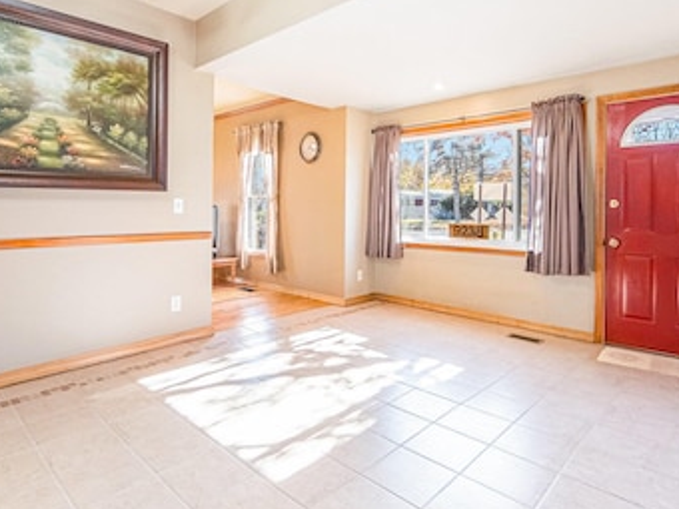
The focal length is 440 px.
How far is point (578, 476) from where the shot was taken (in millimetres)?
2018

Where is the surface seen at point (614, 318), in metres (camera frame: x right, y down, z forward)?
(2.27, 0.50, 3.81)

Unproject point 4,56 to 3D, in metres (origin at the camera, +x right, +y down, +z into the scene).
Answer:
(-2.05, -1.22, 2.45)

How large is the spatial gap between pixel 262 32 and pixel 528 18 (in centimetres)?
172

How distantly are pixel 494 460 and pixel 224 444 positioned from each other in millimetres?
1254

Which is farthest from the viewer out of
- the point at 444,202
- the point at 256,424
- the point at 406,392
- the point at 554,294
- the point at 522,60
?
the point at 444,202

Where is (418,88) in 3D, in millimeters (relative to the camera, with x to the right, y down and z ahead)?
(767, -1681, 4218)

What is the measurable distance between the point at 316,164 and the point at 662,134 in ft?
11.2

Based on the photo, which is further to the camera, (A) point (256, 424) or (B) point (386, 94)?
(B) point (386, 94)

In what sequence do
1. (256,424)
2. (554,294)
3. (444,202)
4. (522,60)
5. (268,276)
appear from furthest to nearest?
(268,276) > (444,202) > (554,294) > (522,60) > (256,424)

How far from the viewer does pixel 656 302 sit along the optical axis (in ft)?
11.9

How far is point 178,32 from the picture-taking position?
328 centimetres

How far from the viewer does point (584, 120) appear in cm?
377

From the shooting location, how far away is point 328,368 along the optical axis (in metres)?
3.17

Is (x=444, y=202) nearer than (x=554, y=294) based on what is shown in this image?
No

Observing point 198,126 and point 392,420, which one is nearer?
point 392,420

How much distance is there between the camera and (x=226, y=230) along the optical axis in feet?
22.1

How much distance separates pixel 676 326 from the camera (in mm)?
3563

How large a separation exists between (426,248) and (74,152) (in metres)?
3.55

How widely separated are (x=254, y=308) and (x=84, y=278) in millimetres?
2063

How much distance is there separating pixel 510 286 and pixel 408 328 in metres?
1.09

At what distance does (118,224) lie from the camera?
3.17 meters

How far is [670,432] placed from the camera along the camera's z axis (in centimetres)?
241
